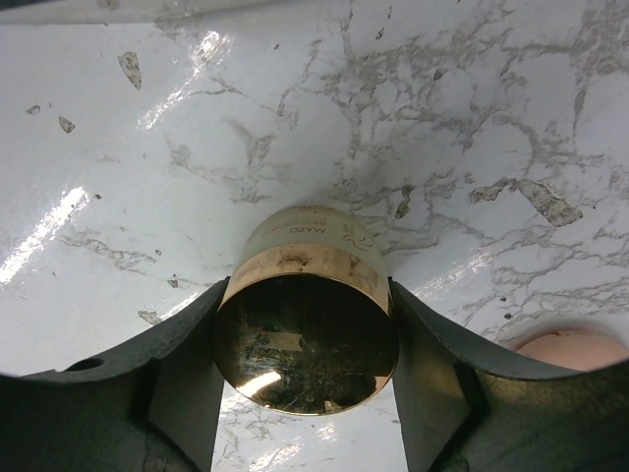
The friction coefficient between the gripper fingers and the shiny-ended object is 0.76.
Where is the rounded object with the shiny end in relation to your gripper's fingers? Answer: It is between the two dark fingers of my gripper.
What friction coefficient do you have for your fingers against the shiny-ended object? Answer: The friction coefficient is 0.76.
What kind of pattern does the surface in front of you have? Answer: It has a white marble look with grey veins and scattered darker flecks.
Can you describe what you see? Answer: My dark gripper fingers are around a rounded object with a shiny, gold-rimmed end, over a white marble-patterned surface, with part of a pinkish rounded object at the lower right.
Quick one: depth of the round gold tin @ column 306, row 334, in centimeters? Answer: 11.3 centimetres
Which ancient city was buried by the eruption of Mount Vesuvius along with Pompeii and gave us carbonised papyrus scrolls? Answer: Herculaneum
